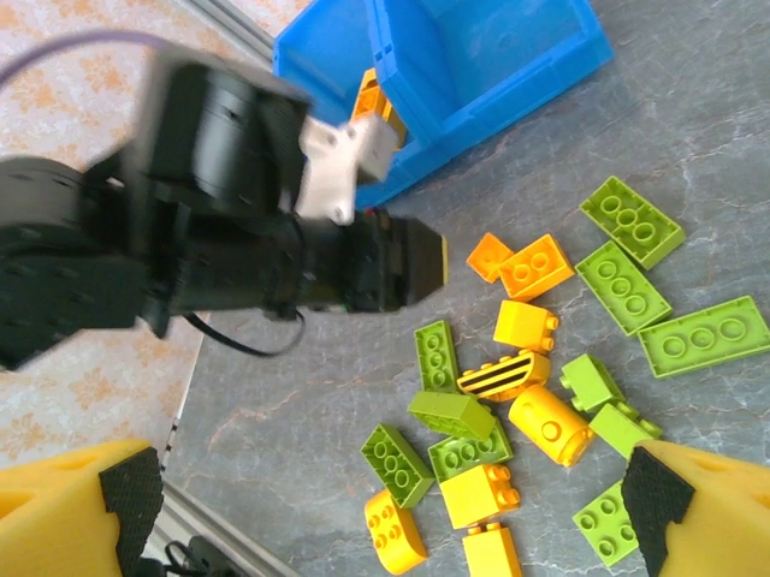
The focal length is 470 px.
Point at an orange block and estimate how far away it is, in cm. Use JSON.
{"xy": [538, 267], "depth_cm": 35.8}
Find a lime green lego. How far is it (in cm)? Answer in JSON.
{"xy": [647, 235], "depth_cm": 32.0}
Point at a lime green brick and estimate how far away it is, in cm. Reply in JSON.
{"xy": [455, 415], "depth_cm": 32.9}
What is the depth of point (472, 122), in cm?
40.1
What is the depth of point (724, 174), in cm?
30.8
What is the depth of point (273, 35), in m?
0.812
